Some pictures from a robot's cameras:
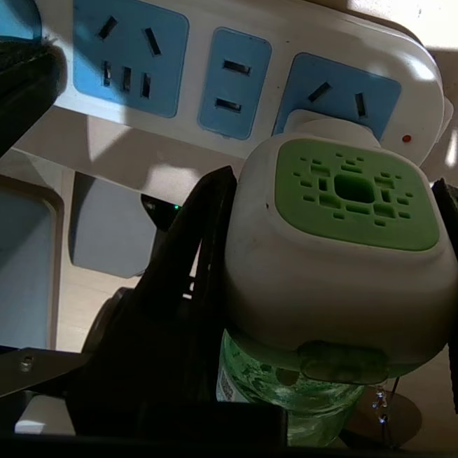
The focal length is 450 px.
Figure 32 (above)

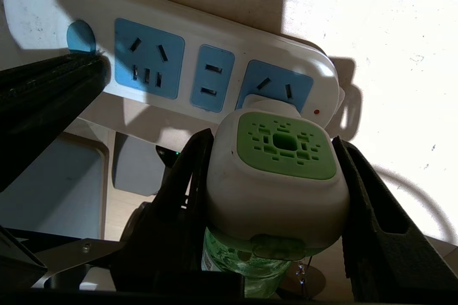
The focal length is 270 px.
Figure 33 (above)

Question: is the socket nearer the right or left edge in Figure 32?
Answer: left

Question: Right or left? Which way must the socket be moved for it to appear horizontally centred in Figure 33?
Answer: right

